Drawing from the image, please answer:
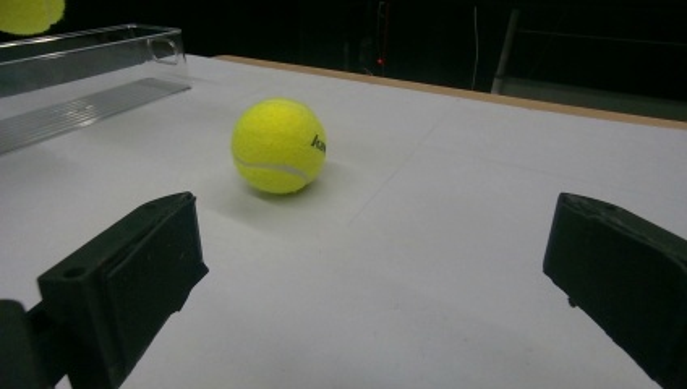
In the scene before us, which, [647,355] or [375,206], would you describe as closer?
[647,355]

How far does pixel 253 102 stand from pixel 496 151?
0.28m

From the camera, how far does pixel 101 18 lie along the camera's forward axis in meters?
0.95

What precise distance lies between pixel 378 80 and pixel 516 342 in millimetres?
436

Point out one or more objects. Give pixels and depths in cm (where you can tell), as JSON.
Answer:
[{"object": "clear box", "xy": [80, 73]}, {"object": "loose ball", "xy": [277, 146], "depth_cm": 21.7}]

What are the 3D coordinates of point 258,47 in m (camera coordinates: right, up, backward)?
(-0.316, 0.547, -1.312)

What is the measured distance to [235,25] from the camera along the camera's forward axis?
121.6 cm

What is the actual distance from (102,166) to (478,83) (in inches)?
61.06

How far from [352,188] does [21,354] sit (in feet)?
0.73

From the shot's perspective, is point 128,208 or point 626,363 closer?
point 626,363

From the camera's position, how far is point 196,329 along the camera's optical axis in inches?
6.44

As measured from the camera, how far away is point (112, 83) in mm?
378

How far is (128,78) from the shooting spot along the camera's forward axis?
39.2cm

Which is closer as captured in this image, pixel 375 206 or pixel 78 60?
pixel 375 206

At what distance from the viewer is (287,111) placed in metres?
0.22

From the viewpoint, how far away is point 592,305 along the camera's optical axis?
0.08 m

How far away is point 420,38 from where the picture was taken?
1589 mm

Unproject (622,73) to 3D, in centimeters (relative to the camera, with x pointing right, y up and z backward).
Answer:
(103.3, 44.5, -128.9)
